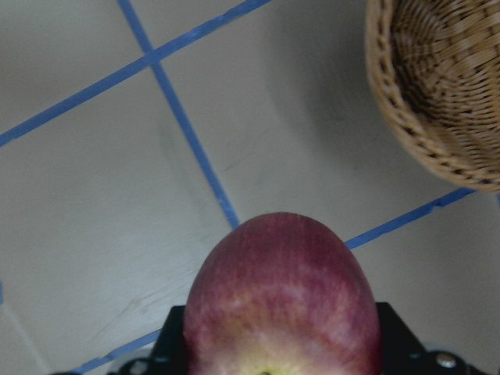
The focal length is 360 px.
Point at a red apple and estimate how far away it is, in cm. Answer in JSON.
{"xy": [283, 298], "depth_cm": 11.8}
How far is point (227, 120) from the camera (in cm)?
33.1
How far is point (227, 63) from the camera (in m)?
0.32
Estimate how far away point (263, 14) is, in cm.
31.5
